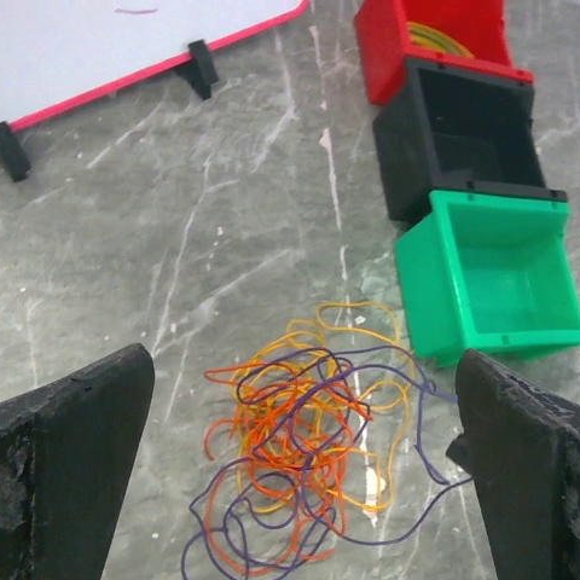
Sharing only one half of the picture, left or right, which half would mostly leave out the adjoining red bin at pixel (387, 51)? left
Before grasping, the arm should get the black bin at pixel (454, 144) into the image centre. Should the camera yaw left or right? right
